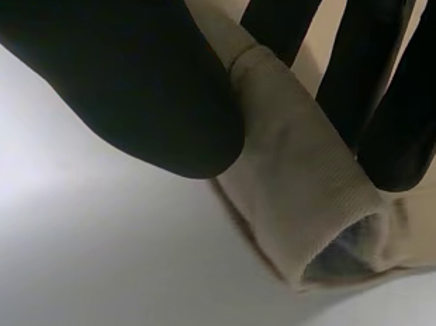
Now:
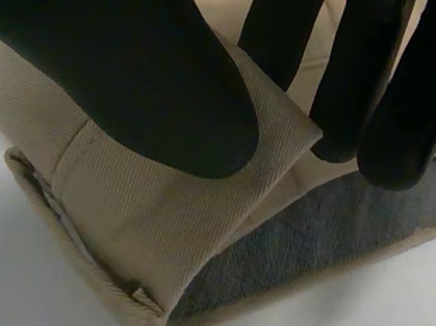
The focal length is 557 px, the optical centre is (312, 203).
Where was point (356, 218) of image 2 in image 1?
[324, 265]
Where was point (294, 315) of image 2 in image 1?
out of view
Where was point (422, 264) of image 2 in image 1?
[374, 301]
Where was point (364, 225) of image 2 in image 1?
[330, 270]
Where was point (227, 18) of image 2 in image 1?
hidden
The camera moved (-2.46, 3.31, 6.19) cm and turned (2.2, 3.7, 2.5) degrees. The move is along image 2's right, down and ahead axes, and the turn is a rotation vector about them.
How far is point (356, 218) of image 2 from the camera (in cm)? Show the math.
Same point in image 1: (324, 265)
Lens distortion: small
With the camera's turn undone = (324, 265) rotated by (-2.2, -3.7, -2.5) degrees = (291, 287)
Shift in y = 287 - 218 = 69 px
Pixels from centre = 287 - 203 = 84 px
Depth = (focal length * move down - pixels from centre * move ahead) / shift = (557 * 3.31 - 84 * 6.19) / 69 = (1843.67 - 519.96) / 69 = 1323.71 / 69 = 19.2 cm
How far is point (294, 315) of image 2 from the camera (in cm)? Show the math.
Same point in image 1: out of view, so can't triangulate
Depth by eye ≈ 16.6 cm
